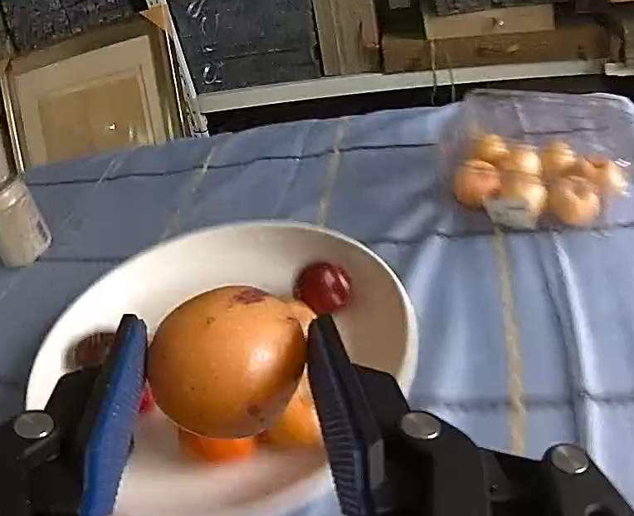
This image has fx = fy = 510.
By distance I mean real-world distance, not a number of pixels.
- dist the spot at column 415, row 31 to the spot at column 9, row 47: 133.7 centimetres
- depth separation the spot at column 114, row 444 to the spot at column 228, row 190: 45.2 centimetres
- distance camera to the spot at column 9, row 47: 141.0 centimetres
